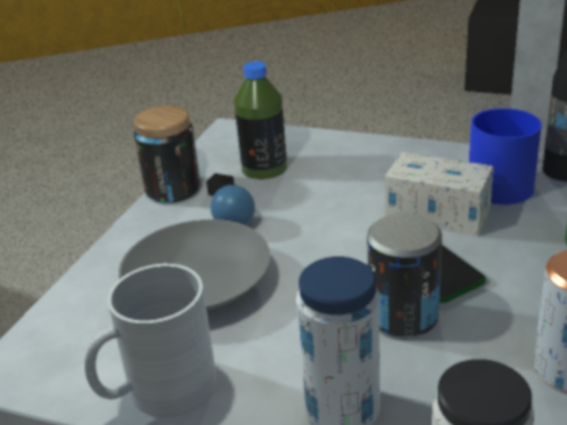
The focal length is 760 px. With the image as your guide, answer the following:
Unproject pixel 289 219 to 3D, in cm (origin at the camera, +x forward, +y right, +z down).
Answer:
(98.2, 0.8, 1.0)

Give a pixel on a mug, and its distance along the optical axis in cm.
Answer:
(160, 348), 66.8 cm

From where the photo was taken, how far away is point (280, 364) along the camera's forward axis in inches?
29.94

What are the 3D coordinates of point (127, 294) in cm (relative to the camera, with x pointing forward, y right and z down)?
(71.8, -14.6, 7.7)

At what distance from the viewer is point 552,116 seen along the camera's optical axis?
0.983 m

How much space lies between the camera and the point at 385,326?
774mm

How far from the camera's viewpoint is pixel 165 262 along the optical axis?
90.9 centimetres

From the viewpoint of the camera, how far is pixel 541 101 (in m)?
2.118

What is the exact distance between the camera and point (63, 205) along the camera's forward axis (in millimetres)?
2367

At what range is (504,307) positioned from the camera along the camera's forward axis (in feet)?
2.647

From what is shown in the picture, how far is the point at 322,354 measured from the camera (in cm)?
62.6
